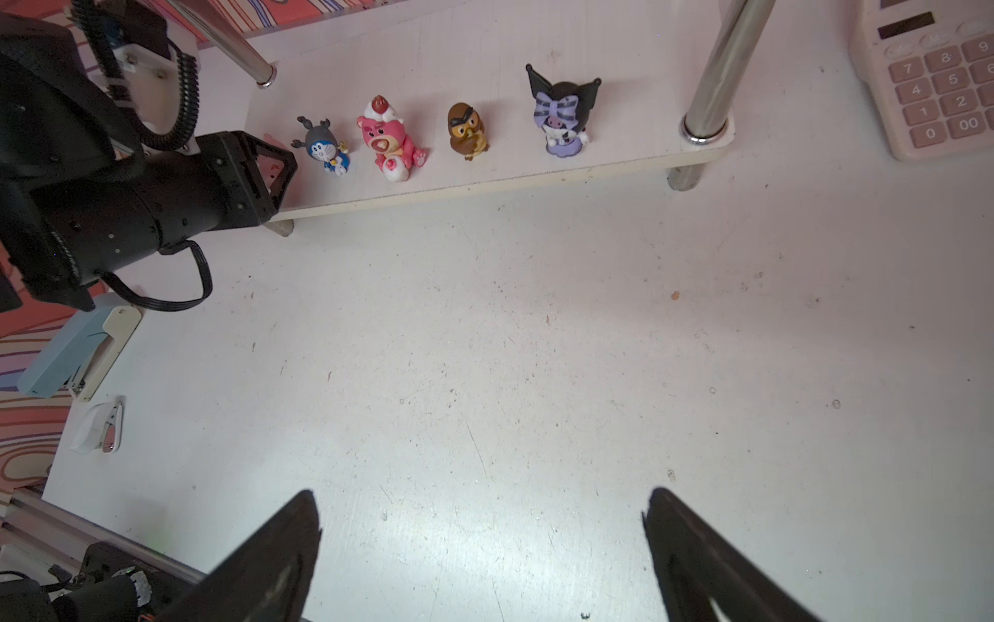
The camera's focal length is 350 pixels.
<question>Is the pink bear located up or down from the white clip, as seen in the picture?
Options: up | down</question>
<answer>up</answer>
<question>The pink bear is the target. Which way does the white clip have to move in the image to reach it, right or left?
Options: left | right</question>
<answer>right</answer>
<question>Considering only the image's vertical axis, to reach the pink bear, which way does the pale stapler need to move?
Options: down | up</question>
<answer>up</answer>
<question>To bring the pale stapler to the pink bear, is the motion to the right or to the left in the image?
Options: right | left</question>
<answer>right</answer>
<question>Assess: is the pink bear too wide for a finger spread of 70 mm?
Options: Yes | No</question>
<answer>No</answer>
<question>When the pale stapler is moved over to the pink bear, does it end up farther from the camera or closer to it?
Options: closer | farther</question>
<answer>closer</answer>
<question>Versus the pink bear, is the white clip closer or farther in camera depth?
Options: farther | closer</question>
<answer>farther</answer>
